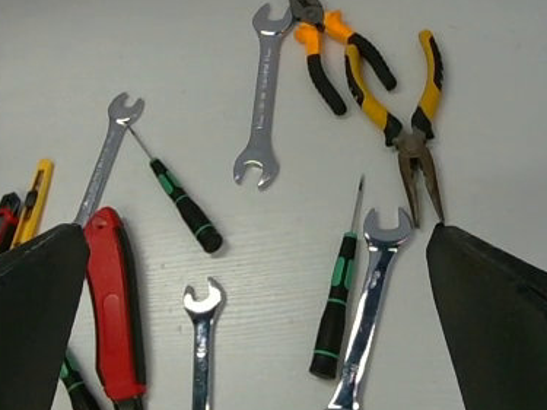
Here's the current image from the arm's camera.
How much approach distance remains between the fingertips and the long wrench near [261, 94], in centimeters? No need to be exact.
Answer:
27 cm
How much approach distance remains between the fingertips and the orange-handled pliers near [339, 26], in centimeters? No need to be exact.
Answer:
32 cm
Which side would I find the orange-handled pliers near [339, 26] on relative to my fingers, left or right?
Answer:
Right
